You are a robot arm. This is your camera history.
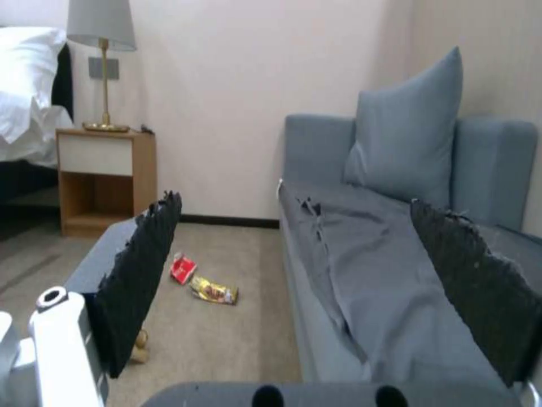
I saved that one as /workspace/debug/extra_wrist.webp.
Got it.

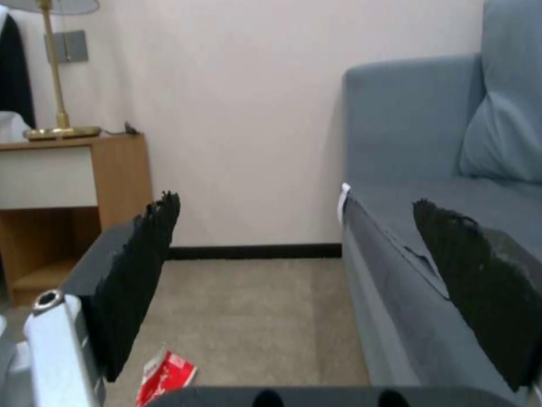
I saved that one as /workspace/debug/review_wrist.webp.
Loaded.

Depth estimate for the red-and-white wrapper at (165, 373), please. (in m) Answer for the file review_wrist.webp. 0.66
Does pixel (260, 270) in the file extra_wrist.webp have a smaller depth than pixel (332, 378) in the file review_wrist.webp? no
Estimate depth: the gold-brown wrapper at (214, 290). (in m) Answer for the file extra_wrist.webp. 1.12
